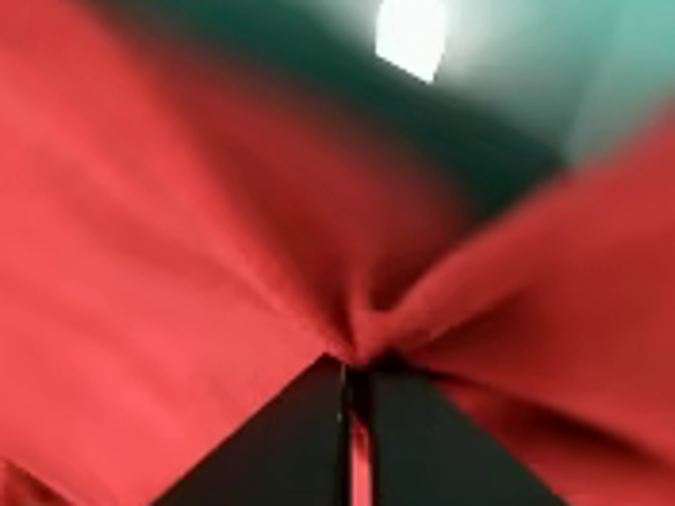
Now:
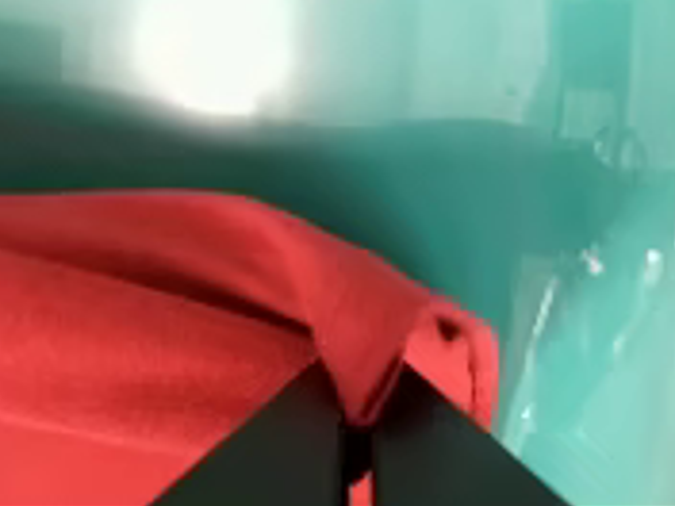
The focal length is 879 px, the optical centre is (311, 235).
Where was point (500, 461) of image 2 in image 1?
on the gripper
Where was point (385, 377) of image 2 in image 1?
on the gripper
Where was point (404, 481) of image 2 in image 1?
on the gripper
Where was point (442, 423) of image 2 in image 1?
on the gripper
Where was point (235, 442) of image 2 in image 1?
on the gripper
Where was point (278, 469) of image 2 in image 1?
on the gripper
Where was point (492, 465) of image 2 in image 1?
on the gripper
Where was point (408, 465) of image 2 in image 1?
on the gripper
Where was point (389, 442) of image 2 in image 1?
on the gripper
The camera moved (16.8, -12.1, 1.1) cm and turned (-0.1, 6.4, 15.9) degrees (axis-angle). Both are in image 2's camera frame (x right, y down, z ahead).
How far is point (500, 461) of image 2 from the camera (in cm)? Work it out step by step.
In image 1: it moves with the camera, so can't triangulate
Depth ≈ 11.5 cm
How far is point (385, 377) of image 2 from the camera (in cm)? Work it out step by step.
In image 1: it moves with the camera, so can't triangulate
Depth ≈ 14.5 cm
